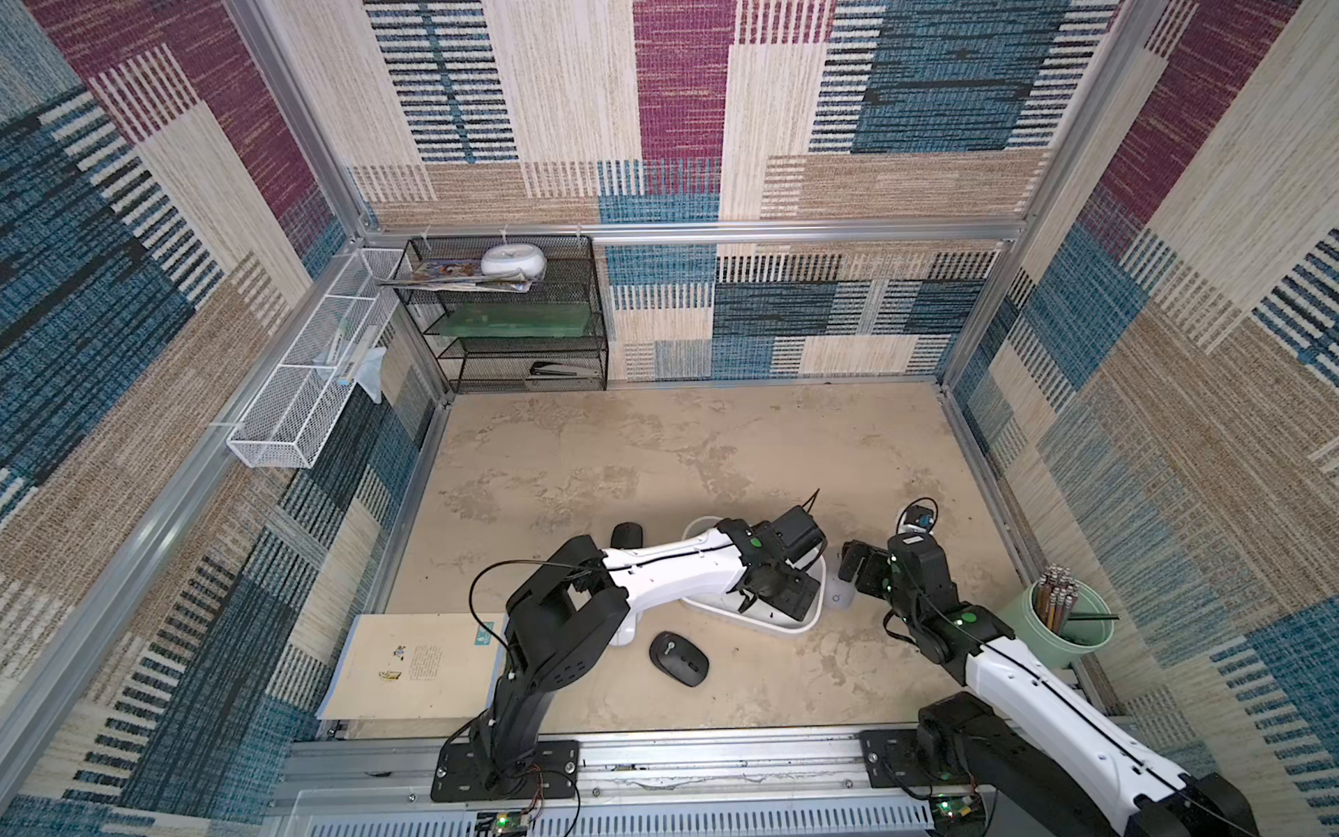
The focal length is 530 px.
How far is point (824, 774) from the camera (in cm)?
74.7
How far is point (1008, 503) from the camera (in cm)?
106.5
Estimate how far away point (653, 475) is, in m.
1.080
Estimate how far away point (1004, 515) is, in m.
1.062
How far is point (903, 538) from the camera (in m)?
0.687
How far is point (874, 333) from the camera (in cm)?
117.8
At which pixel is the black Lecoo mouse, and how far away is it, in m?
(673, 655), 0.828 m
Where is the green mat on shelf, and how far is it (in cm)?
(481, 321), 99.8 cm
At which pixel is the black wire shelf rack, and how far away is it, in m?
(493, 315), 0.998 m
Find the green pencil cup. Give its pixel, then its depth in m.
(1040, 607), 0.749 m
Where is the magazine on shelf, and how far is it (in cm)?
(457, 274), 93.5 cm
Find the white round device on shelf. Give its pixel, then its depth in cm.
(526, 263), 89.9 cm
